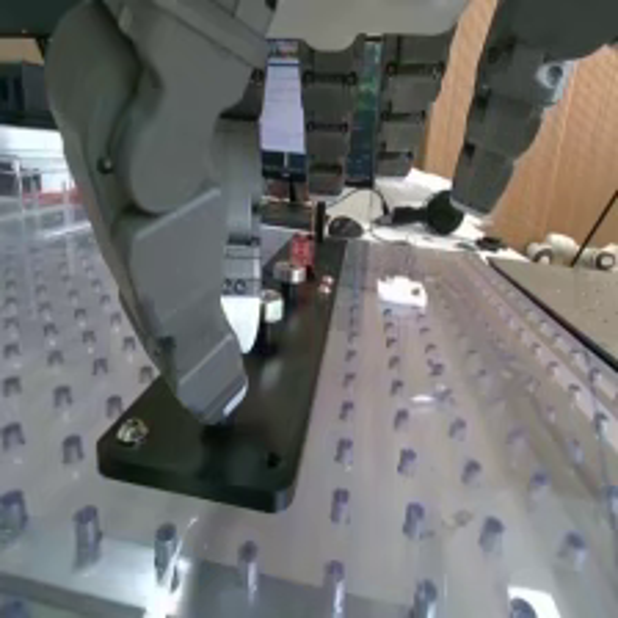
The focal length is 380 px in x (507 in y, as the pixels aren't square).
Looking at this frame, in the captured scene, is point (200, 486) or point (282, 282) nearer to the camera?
point (200, 486)

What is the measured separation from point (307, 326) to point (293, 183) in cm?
106.3

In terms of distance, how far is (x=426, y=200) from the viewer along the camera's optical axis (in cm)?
119.2

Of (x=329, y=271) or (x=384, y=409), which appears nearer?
(x=384, y=409)

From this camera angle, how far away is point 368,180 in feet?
3.687

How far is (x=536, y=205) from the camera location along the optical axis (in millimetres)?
2526

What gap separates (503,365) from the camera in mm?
220

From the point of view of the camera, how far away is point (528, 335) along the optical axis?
26.6 centimetres

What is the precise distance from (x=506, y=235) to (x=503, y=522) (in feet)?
9.058

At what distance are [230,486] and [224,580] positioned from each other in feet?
0.071

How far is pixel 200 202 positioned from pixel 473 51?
2.747 metres

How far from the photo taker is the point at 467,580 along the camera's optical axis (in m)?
0.103

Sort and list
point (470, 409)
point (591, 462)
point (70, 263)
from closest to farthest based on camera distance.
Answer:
point (591, 462), point (470, 409), point (70, 263)

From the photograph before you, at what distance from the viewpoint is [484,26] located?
2299 mm

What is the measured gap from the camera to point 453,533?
11.6 centimetres

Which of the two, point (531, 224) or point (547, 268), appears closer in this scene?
point (547, 268)

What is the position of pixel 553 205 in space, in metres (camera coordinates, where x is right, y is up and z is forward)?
(1.631, 0.522, 2.547)

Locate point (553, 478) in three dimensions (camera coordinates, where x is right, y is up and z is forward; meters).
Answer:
(0.090, -0.048, 0.141)

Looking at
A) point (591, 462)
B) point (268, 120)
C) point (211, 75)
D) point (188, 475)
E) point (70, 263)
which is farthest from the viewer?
point (268, 120)

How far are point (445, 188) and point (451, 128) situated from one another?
1525mm

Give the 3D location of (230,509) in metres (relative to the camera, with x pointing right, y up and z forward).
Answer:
(-0.026, -0.047, 0.117)

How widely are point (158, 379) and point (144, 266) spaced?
100 mm

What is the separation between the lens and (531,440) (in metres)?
0.161
